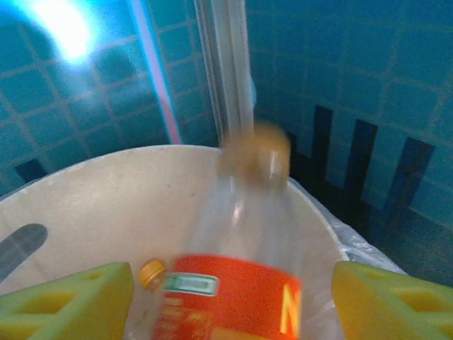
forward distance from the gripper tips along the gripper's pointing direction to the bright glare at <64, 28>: 18.8 cm
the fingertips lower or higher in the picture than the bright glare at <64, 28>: Lower
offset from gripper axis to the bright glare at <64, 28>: Left by 13.8 cm and up by 7.9 cm
